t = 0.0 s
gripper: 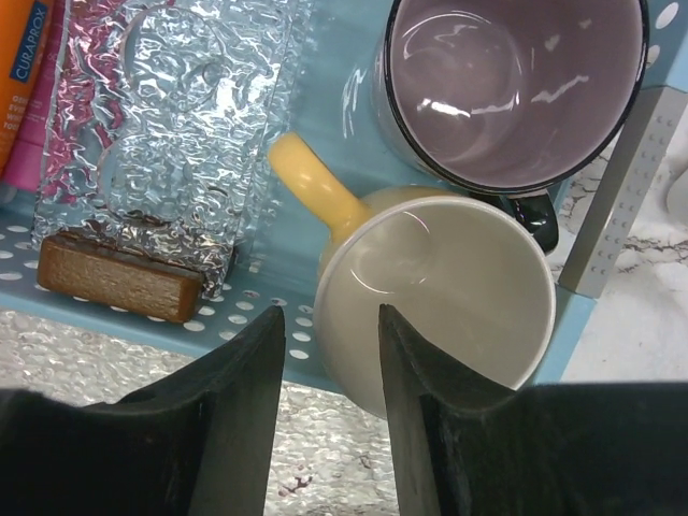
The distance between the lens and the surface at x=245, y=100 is 15 cm.
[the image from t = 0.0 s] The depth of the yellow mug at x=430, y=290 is 19 cm.
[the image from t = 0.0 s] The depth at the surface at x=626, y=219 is 16 cm.
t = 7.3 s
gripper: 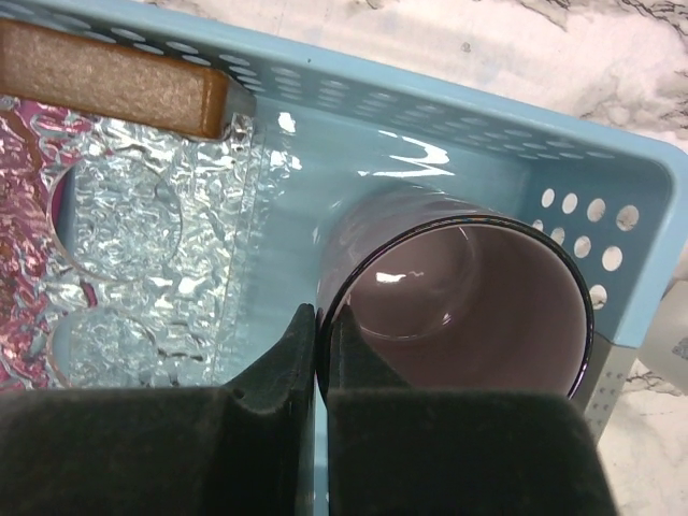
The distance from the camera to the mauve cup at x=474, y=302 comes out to 20 cm.
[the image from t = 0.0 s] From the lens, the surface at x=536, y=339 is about 14 cm away.
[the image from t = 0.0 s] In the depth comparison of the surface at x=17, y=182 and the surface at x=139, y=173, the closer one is the surface at x=139, y=173.
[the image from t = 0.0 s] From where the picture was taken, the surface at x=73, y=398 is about 25 cm away.
